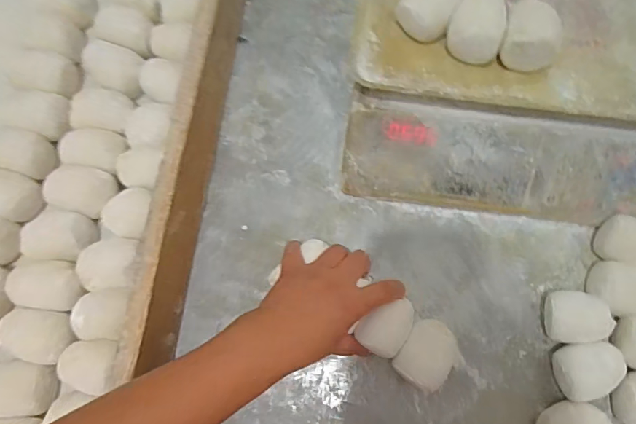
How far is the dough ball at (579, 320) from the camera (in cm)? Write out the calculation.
Opposite edges: (542, 320), (615, 320)
True size ~ 7.2 cm
Apparent size = 615 - 542 = 73 px
Focal length ~ 440 px
Depth = focal length * true size / apparent size = 440 * 7.2 / 73 = 43.4 cm
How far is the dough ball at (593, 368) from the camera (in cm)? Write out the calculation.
Opposite edges: (552, 371), (627, 371)
True size ~ 7.2 cm
Apparent size = 627 - 552 = 75 px
Depth = focal length * true size / apparent size = 440 * 7.2 / 75 = 42.2 cm
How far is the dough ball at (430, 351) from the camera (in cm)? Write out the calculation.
Opposite edges: (446, 325), (411, 384)
True size ~ 6.6 cm
Apparent size = sqrt((446 - 411)**2 + (384 - 325)**2) = 69 px
Depth = focal length * true size / apparent size = 440 * 6.6 / 69 = 42.1 cm
